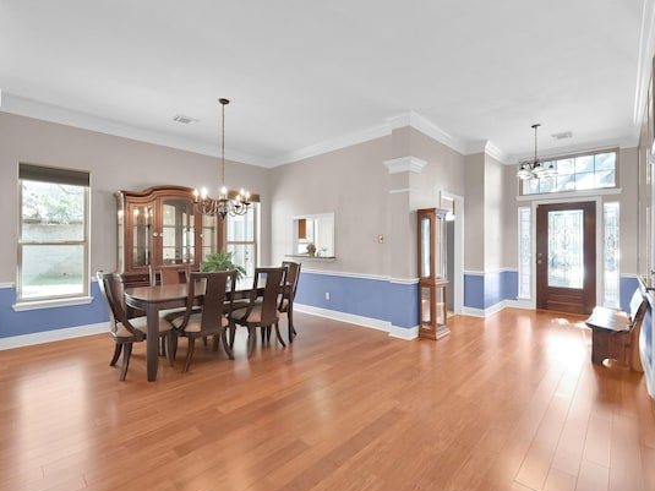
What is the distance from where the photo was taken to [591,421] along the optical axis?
2.35 meters

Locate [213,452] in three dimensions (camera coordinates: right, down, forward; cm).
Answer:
(-71, 129, 213)

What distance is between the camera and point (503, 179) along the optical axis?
6438 mm

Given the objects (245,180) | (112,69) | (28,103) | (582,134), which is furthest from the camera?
(245,180)

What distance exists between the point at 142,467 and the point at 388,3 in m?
3.45

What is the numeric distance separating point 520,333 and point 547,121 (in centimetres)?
305

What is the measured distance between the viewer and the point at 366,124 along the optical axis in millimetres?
4833

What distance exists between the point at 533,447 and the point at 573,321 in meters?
4.18

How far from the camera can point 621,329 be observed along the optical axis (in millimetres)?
3263

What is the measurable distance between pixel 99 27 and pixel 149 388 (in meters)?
3.07

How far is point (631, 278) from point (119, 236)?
26.0 ft

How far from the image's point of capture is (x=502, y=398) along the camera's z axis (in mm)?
2735

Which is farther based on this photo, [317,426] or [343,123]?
[343,123]

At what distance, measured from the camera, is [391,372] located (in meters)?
3.32

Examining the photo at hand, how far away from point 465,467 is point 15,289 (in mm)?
5202

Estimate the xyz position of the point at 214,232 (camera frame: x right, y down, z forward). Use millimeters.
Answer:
(-1936, -239, 5844)

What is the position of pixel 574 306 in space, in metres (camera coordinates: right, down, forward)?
(4.43, 1.09, 5.74)

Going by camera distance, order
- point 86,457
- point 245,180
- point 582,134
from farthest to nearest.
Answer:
point 245,180, point 582,134, point 86,457

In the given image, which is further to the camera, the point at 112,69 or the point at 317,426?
the point at 112,69

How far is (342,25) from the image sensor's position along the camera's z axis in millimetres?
2644

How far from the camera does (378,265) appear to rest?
16.4 feet

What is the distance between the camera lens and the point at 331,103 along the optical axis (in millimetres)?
4135

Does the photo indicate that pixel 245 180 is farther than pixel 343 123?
Yes
